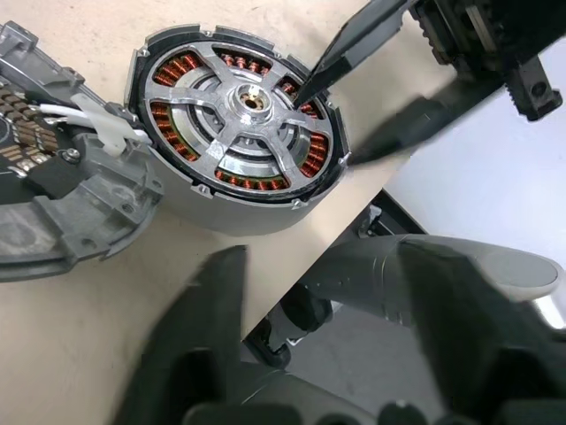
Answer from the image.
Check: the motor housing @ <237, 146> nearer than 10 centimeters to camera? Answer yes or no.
no
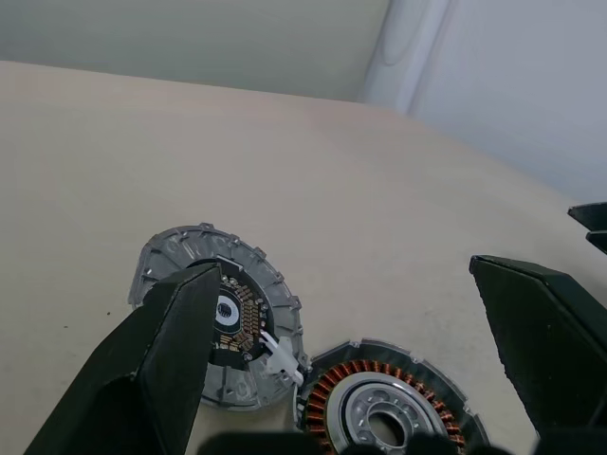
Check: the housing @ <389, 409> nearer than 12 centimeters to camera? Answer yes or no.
no
